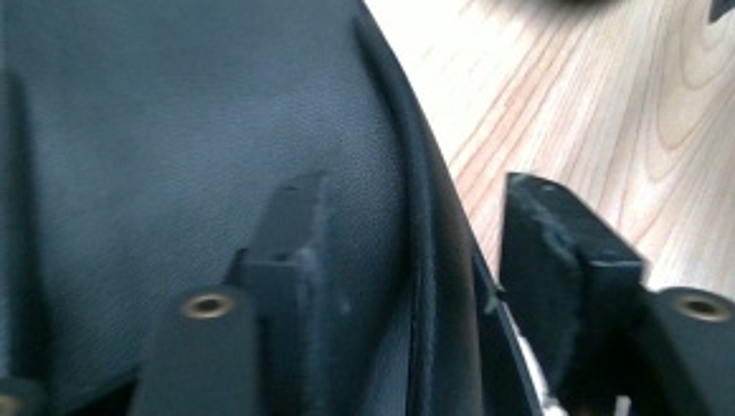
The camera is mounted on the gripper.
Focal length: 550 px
Which is closer to the camera if you compare the spot at pixel (690, 105) and the spot at pixel (87, 254)?
Answer:
The spot at pixel (87, 254).
distance camera the spot at pixel (670, 69)
No need to be exact.
Answer:
0.20 metres.
Where along the depth axis is the spot at pixel (477, 102), counting from the camera? No need to be exact.
Answer:
0.17 metres.
Along the viewing direction, how far away is the spot at pixel (406, 44)? No need to be exact.
Answer:
0.17 metres.
Give me the range from the camera to the spot at pixel (647, 181). No need to be exact.
Answer:
0.18 metres.
Depth reading at the spot at pixel (660, 234)? No need to be exact.
Answer:
0.18 metres.
